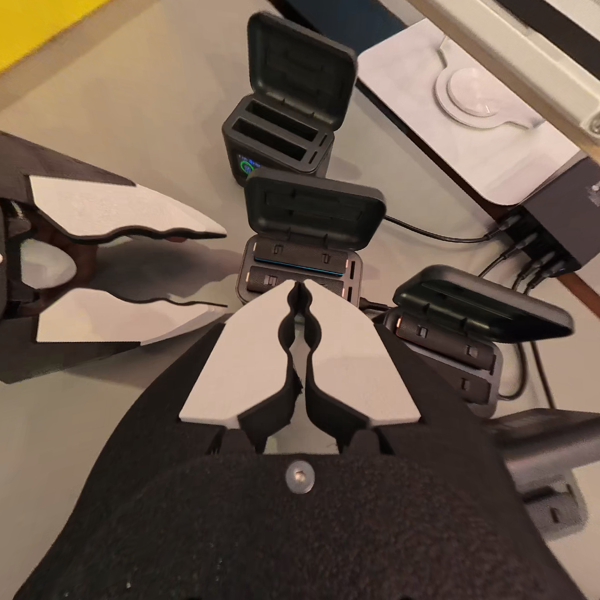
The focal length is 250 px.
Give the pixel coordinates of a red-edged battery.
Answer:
(259, 281)

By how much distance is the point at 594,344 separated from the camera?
0.212 metres

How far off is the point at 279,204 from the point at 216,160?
12.5cm

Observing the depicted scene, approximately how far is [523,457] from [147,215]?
0.209 m

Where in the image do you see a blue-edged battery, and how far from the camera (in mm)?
(298, 259), 154 mm

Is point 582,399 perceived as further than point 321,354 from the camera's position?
Yes

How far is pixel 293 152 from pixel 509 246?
0.688 feet

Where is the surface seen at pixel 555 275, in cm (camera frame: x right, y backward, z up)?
(22.1, -21.8, 2.1)

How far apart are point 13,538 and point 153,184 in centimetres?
25.8

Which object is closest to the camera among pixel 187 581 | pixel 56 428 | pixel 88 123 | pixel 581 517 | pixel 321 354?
pixel 187 581

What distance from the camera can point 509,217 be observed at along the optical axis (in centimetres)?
21.5

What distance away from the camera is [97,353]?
127 mm

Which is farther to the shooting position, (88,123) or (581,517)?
(88,123)

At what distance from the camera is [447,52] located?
0.274 meters

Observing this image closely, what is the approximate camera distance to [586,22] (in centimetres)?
12.6

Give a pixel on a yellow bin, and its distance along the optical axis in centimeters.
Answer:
(39, 26), 23.4 centimeters

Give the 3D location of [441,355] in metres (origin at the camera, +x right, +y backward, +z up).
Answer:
(0.084, -0.149, -0.033)

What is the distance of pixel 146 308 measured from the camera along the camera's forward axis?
13.9 cm

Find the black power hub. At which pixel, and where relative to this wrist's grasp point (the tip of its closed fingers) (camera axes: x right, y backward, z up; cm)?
(568, 221), offset (22.3, -6.5, 5.7)

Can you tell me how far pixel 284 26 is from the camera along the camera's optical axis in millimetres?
152

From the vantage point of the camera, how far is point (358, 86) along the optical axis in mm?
269
